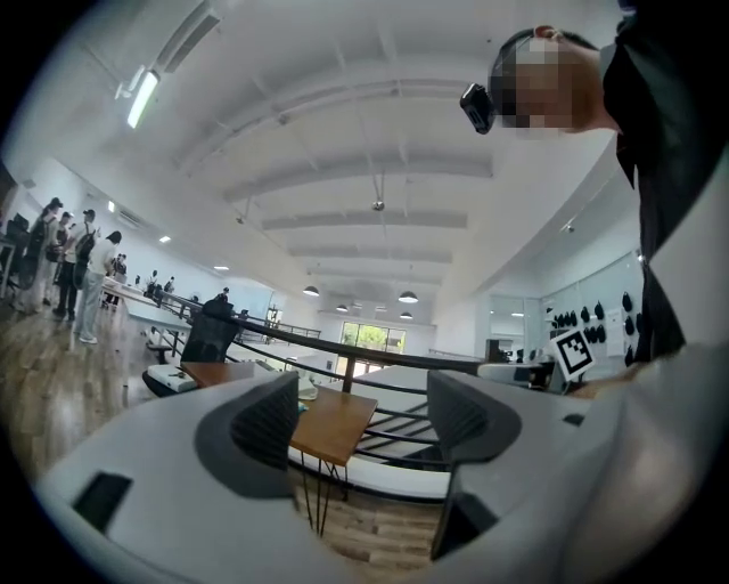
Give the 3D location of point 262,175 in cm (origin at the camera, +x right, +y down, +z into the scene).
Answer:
(-201.4, -227.4, 271.8)

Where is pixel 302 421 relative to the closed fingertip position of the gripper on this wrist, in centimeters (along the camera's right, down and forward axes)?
(-24.2, 43.8, 42.1)

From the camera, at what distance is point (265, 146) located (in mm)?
2068

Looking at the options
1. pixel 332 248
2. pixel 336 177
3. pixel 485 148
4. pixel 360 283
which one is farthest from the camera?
pixel 360 283

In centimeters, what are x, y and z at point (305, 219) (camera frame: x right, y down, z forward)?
(-155.4, -186.7, 421.0)

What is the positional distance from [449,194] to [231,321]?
371.8 cm

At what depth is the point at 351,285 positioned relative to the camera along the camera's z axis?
6.62 m

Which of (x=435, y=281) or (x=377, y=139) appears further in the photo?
(x=435, y=281)

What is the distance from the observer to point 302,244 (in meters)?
5.33

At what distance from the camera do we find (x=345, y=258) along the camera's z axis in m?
5.47

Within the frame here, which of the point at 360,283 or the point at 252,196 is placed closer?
the point at 252,196

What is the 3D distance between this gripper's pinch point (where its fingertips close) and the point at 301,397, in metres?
0.86

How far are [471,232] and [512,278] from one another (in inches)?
60.42

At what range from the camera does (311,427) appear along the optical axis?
508 mm

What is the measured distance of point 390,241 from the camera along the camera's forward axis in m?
4.55

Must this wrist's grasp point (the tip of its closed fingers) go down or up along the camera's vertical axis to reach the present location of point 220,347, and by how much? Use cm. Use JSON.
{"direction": "down", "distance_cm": 43.9}

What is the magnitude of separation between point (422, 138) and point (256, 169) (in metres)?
2.93

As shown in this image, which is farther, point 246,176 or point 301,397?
point 246,176

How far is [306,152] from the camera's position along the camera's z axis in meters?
2.20

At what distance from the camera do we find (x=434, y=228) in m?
3.73

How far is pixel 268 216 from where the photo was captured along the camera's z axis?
4.15 meters

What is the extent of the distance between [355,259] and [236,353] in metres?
4.66

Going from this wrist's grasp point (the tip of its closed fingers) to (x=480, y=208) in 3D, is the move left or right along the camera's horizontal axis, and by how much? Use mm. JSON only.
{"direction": "right", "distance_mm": 2189}

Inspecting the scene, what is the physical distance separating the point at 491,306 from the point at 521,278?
4.377 ft

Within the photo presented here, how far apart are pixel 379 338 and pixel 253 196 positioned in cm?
563.1

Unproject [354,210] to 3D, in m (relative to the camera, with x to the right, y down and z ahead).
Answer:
(-0.230, -1.828, 3.713)

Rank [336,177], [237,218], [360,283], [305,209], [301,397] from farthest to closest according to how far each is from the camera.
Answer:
1. [360,283]
2. [305,209]
3. [237,218]
4. [336,177]
5. [301,397]
